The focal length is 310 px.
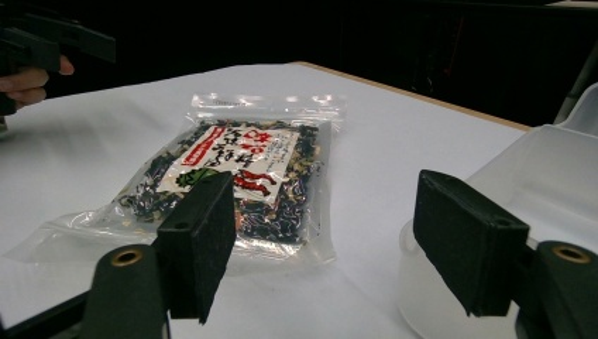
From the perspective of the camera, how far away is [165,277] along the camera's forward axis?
0.067 metres

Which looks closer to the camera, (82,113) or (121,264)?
(121,264)

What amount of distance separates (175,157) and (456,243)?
256 millimetres

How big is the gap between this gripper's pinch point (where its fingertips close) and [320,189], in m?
0.145

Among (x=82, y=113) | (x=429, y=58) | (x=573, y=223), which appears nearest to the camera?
(x=573, y=223)

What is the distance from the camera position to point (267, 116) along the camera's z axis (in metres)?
0.384

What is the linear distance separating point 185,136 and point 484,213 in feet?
1.015

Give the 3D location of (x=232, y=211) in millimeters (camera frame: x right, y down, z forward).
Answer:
(-21, 13, 97)

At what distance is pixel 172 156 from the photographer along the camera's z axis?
28.5cm

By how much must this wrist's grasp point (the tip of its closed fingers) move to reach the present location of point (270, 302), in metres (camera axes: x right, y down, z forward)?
(-0.025, 0.071, 0.065)

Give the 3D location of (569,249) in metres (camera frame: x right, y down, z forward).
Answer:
(0.057, 0.017, 0.064)

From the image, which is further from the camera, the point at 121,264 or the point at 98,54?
the point at 98,54

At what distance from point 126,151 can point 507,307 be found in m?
0.353

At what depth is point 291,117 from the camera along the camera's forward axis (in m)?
0.376

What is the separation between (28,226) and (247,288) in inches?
7.21

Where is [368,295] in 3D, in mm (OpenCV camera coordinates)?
(42, 75, 181)

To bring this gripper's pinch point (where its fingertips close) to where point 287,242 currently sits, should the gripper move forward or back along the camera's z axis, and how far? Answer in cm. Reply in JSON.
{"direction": "forward", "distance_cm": 9.5}

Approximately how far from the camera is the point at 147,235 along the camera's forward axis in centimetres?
21.7

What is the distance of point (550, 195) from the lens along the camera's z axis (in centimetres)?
25.1

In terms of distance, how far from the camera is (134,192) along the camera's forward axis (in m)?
0.244

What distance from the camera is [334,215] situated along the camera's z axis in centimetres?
24.3

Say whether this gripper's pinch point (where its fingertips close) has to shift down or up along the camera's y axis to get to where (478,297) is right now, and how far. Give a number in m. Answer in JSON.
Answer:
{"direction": "down", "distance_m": 0.023}

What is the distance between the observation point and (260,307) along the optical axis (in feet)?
0.575

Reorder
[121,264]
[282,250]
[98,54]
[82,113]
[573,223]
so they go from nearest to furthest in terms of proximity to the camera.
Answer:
[121,264], [282,250], [573,223], [98,54], [82,113]

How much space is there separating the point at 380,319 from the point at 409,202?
113 millimetres

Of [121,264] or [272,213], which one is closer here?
[121,264]

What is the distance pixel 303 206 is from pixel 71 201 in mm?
197
